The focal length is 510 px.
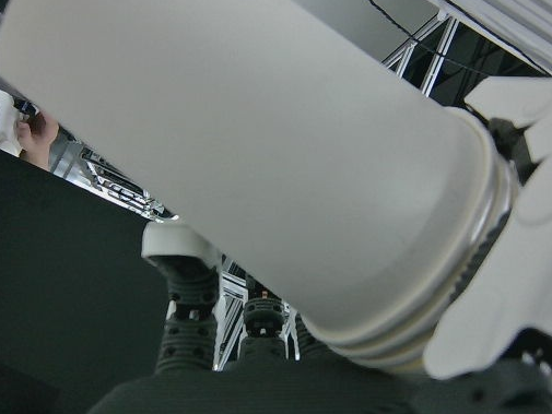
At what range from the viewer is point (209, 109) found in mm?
114

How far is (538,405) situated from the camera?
6.5cm

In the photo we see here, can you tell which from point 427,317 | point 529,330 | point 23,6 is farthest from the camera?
point 23,6

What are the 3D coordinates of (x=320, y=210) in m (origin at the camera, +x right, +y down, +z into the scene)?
(0.010, 0.001, 0.113)

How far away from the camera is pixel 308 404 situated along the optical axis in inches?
3.33

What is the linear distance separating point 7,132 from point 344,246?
3.075 ft

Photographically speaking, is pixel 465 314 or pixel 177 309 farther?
pixel 177 309

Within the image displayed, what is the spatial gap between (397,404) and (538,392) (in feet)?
0.08

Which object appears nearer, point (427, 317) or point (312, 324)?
point (427, 317)

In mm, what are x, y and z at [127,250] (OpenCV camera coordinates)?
(-168, 50, 573)

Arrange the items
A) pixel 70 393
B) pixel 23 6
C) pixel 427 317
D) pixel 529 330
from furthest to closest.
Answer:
1. pixel 70 393
2. pixel 23 6
3. pixel 427 317
4. pixel 529 330

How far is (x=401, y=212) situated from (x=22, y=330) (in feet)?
1.75

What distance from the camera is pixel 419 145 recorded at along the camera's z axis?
112mm

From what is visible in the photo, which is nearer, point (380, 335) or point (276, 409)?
point (276, 409)

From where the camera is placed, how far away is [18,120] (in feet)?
2.99

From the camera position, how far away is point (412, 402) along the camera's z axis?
76 mm

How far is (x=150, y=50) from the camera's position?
0.12 metres

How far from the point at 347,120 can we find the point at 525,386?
0.07m

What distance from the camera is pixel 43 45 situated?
126mm

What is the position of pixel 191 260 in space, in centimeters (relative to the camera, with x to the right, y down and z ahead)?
(-2.5, 1.6, 14.8)

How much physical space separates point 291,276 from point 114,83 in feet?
0.20

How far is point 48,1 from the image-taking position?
123 millimetres
